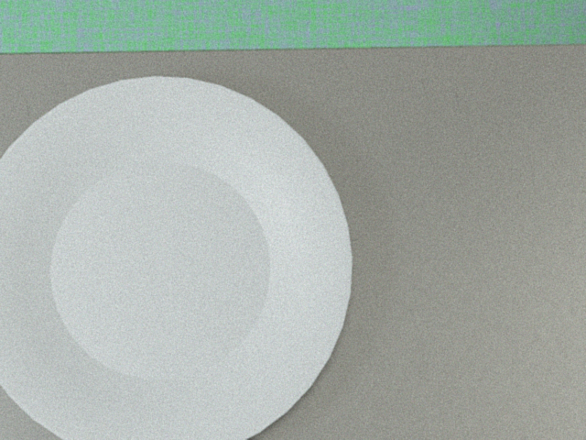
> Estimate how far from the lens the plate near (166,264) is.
Approx. 1.040m
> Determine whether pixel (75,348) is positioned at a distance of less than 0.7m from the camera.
No
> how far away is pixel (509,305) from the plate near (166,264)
Approx. 0.234m
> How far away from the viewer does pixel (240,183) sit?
Approx. 1.048m
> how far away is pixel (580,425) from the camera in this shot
Approx. 1.024m
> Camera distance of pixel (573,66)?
Approx. 1.065m
